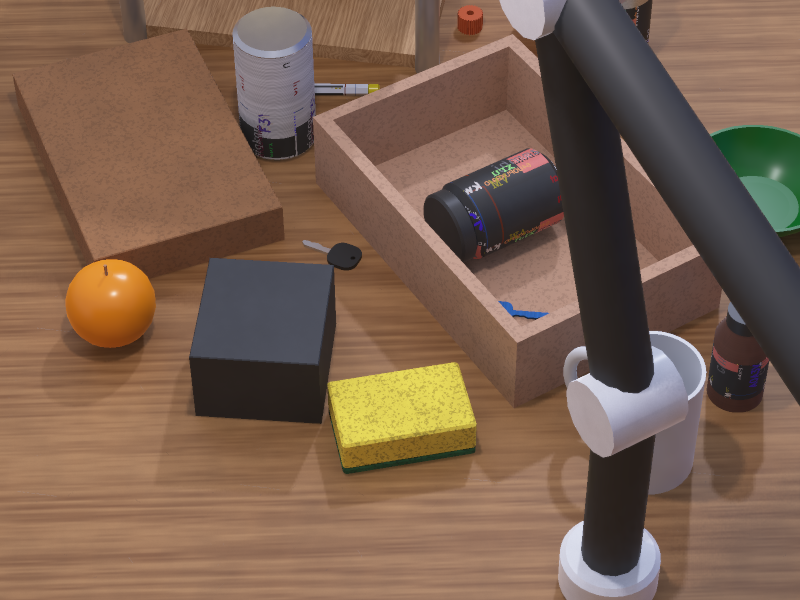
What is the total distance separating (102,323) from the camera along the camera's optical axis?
1.660 m

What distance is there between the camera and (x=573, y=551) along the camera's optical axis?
1.519 m

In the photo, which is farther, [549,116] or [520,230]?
[520,230]

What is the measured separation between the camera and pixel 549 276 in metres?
1.750

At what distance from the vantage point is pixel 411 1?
1977 millimetres

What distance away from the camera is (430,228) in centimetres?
168.7

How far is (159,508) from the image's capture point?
5.221ft

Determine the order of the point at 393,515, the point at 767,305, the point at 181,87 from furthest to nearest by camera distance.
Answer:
1. the point at 181,87
2. the point at 393,515
3. the point at 767,305

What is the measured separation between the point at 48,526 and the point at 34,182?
0.373m

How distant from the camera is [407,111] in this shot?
1820 mm

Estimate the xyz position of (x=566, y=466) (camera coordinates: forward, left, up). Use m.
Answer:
(1.617, -0.125, -0.125)

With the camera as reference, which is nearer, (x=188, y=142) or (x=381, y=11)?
(x=188, y=142)

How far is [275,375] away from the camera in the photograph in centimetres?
161.0

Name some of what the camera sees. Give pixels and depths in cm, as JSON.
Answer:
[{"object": "box", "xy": [148, 156], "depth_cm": 179.9}, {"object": "gear", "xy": [470, 20], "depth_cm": 195.5}]

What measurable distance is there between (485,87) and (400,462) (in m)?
0.397

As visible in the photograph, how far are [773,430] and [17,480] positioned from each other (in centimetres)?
57.4

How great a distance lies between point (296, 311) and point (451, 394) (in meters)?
0.134

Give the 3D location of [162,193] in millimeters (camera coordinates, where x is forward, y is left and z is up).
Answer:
(1768, 196, 88)
